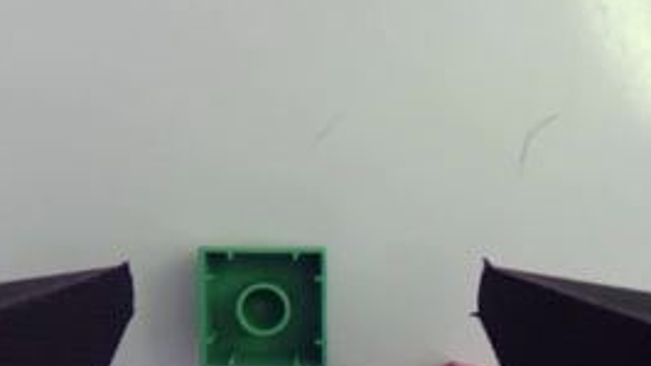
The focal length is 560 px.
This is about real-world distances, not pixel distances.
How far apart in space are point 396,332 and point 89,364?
0.091 m

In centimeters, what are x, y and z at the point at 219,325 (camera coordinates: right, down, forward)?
(-2.7, 3.7, 13.8)

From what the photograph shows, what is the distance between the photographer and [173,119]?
0.520ft

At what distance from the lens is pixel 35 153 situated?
0.512 ft

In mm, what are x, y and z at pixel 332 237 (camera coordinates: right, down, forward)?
(2, 15, 158)

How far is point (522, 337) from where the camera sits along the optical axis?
0.096 m

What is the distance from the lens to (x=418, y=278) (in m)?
0.158

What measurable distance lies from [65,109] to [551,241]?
0.506ft

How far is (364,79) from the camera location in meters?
0.162

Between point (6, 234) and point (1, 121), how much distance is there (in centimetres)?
3.6

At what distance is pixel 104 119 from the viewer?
0.158 metres

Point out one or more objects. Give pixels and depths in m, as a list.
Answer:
- small green brick [266,308]: 0.138 m

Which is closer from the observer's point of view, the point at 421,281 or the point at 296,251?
the point at 296,251

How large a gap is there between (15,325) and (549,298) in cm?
8.2

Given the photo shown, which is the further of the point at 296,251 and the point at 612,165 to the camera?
the point at 612,165

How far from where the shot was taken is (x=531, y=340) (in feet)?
0.300

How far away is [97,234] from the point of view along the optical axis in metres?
0.155
